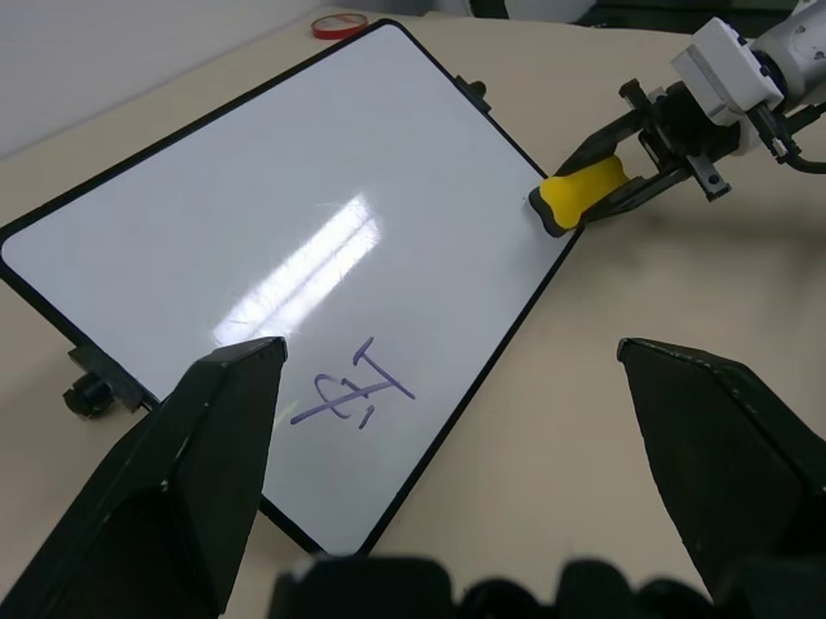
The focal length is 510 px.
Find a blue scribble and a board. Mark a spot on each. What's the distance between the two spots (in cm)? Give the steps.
Blue scribble: at (359, 392), depth ≈ 25.1 cm
Board: at (342, 213), depth ≈ 28.4 cm
Gap in the image plane ≈ 9.6 cm
Depth gap = 28.4 - 25.1 = 3.3 cm
Straight-line distance = √(gap in the image plane² + depth gap²) = √(9.6² + 3.3²) = 10.2 cm
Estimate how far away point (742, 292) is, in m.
0.34
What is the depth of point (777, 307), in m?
0.32
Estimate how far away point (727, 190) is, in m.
0.32
